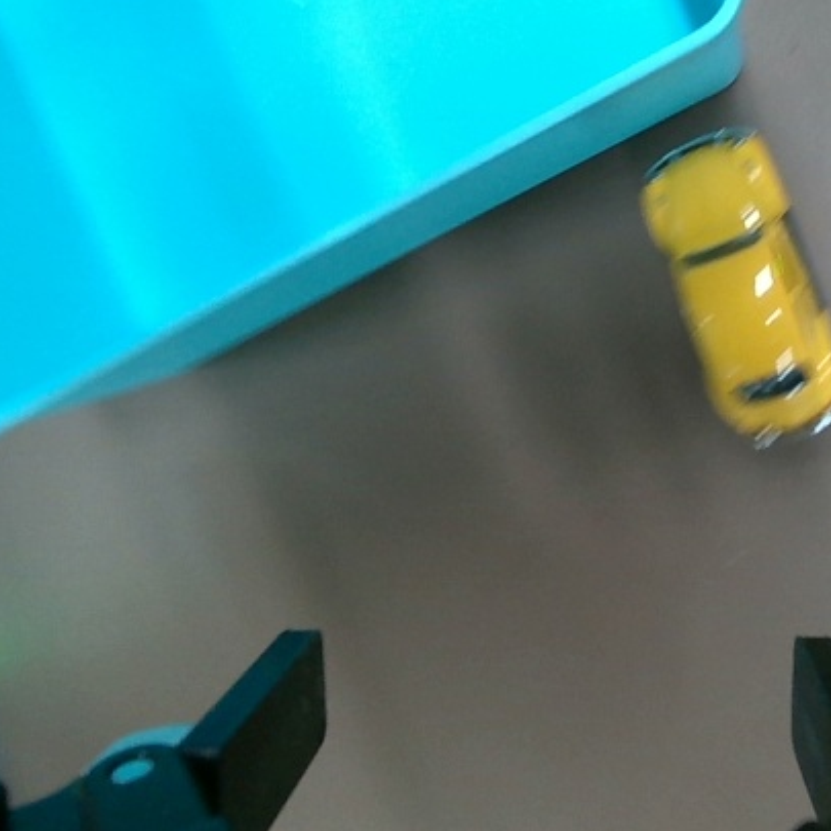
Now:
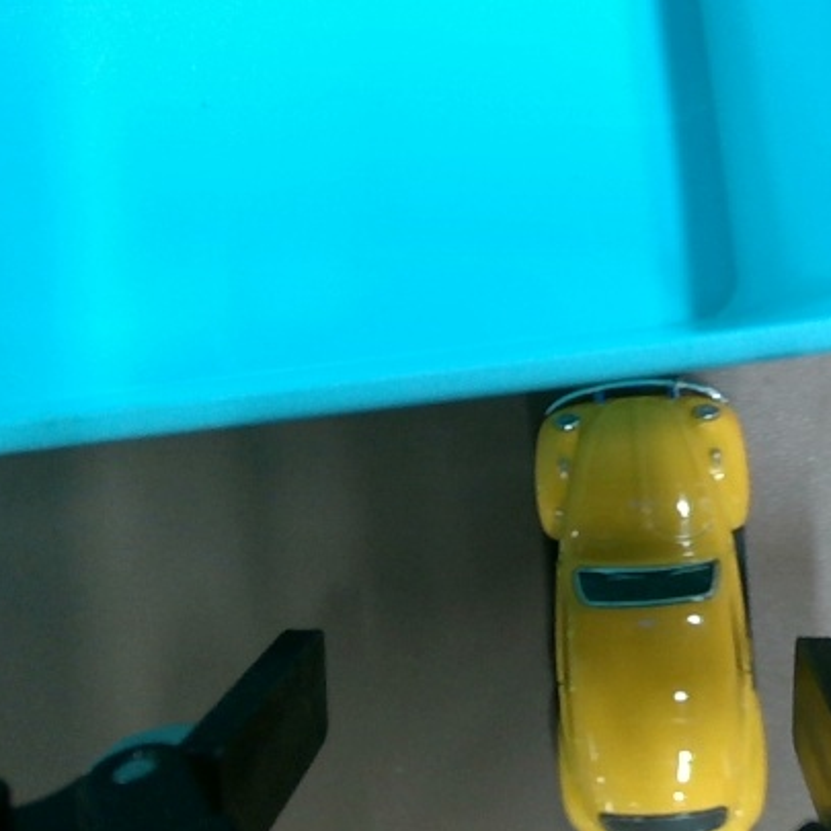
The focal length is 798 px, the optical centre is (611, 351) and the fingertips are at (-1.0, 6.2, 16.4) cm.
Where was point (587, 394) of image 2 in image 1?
[668, 158]
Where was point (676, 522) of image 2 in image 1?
[735, 212]
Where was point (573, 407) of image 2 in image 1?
[661, 168]
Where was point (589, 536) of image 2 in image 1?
[683, 237]
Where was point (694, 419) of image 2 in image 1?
[731, 148]
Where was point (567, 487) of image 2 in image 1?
[666, 214]
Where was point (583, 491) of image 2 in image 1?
[675, 212]
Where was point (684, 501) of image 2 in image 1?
[737, 199]
